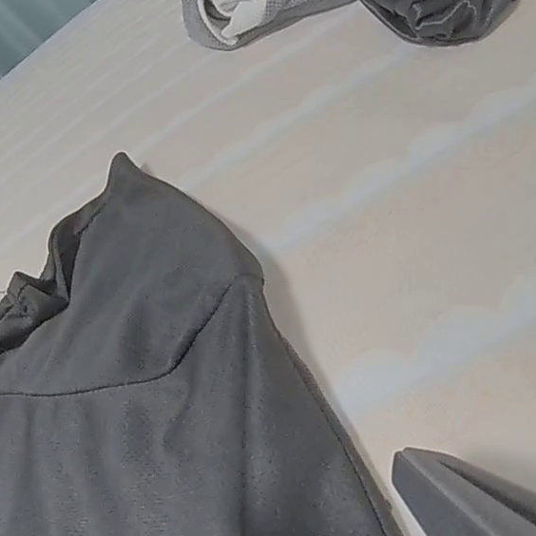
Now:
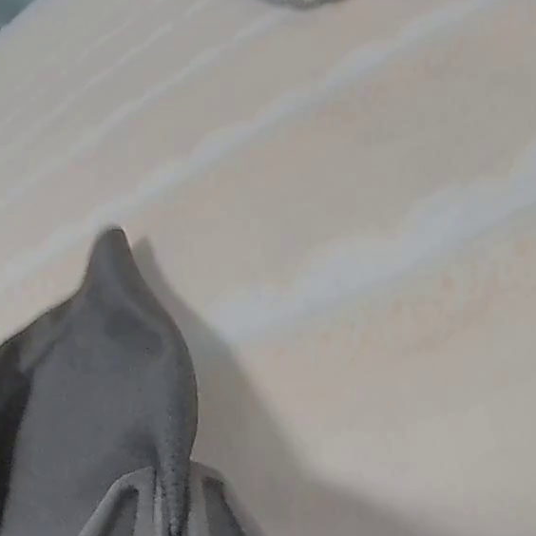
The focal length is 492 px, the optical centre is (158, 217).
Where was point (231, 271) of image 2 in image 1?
[182, 169]
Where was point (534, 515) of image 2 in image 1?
[288, 205]
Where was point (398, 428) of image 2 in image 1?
[244, 196]
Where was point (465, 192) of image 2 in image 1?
[279, 118]
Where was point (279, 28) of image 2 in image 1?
[216, 61]
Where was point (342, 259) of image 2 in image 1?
[229, 152]
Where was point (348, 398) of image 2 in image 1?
[226, 194]
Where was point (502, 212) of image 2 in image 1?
[291, 121]
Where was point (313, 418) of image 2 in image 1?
[213, 205]
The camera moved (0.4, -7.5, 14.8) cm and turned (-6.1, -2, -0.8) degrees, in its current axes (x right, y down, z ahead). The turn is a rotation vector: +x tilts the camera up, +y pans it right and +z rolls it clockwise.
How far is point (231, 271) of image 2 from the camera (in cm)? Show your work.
Same point in image 1: (182, 169)
Lens distortion: small
Without the rotation = (182, 169) rotated by (6.1, 2, 0.8) degrees = (201, 116)
Shift in y = 116 - 271 = -155 px
Pixels from centre = 116 - 217 = -101 px
Depth = (focal length * move down - pixels from centre * move ahead) / shift = (492 * (-7.5) - (-101) * 14.8) / (-155) = (-3690 - (-1494.8)) / (-155) = -2195.2 / (-155) = 14.2 cm
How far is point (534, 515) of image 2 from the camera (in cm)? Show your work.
Same point in image 1: (288, 205)
Lens distortion: too large to triangulate
Estimated depth: about 6.0 cm
